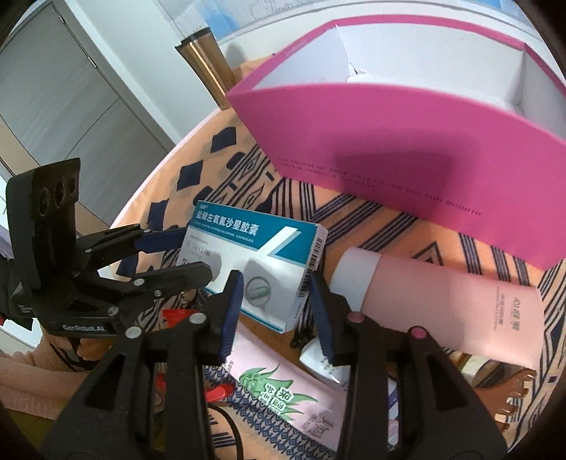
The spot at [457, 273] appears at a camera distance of 92 millimetres.
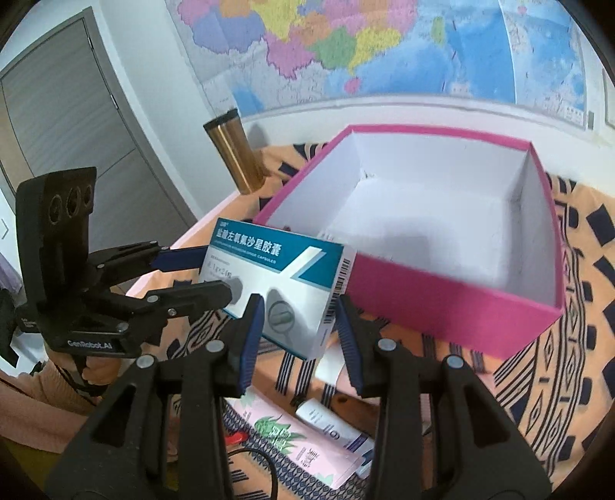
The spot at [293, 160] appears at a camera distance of 484 millimetres.
